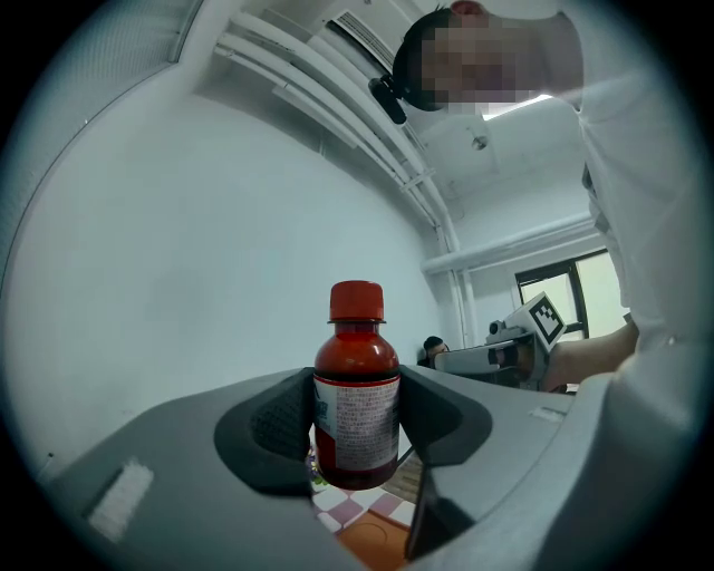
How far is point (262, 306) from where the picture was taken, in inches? 25.3 in
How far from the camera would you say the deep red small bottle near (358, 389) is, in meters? 0.072 m
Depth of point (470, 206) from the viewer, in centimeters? 200.9 cm
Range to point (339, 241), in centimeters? 106.6 cm
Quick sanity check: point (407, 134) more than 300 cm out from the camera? no
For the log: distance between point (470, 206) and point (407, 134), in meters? 1.309 m
